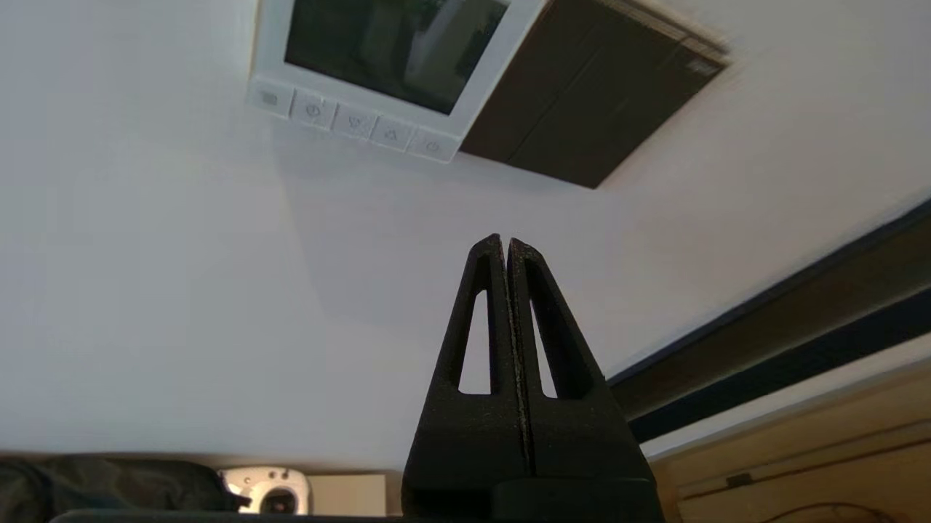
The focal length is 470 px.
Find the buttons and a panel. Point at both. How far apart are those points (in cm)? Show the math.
Buttons: pixel (352, 121), depth ≈ 19.0 cm
Panel: pixel (276, 43), depth ≈ 16.1 cm
Gap across the image ≈ 2.6 cm
Depth gap = 19.0 - 16.1 = 2.9 cm
Straight-line distance = √(gap across the image² + depth gap²) = √(2.6² + 2.9²) = 3.9 cm
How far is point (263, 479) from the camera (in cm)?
66.2
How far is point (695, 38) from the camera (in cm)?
17.9
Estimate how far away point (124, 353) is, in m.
0.360
